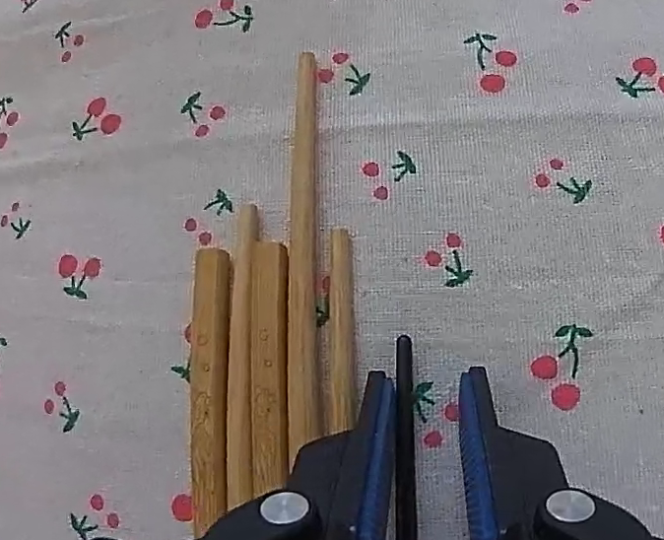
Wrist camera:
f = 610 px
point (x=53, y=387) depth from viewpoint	6 in
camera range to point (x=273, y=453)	5 in
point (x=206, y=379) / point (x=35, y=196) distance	3 in
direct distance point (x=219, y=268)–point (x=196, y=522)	2 in
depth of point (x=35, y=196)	6 in
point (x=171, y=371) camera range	6 in
